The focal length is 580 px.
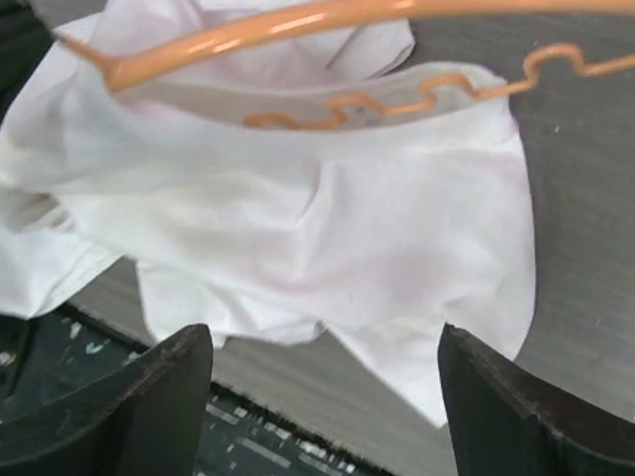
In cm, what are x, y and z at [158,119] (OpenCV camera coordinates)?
(-6.7, -5.0, 24.7)

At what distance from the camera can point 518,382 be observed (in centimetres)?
10.1

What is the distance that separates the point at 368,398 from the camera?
35.7 cm

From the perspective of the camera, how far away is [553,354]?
324 millimetres

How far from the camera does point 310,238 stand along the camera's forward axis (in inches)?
13.46

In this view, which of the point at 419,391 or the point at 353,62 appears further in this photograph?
the point at 353,62

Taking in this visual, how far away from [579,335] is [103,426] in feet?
0.978

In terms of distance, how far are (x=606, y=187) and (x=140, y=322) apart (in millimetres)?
316

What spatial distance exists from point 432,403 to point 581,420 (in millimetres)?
265

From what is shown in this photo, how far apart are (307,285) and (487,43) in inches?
6.99

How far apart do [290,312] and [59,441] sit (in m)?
0.270

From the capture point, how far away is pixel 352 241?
0.342 meters

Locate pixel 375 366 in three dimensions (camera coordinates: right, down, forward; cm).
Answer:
(3.6, 7.8, 34.8)

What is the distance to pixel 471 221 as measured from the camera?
32.1 centimetres

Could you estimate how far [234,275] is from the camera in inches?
13.40

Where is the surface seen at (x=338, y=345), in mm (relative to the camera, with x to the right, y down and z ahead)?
(14, 69, 365)

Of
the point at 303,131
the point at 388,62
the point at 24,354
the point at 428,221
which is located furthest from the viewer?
the point at 24,354

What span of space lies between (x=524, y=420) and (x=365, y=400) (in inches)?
11.14

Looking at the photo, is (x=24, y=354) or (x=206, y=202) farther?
(x=24, y=354)

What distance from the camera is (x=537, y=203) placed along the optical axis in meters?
0.330

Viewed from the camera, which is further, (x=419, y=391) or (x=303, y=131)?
(x=419, y=391)

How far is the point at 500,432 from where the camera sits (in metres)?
0.096

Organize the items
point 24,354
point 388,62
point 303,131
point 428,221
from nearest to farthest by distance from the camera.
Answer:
point 303,131
point 428,221
point 388,62
point 24,354
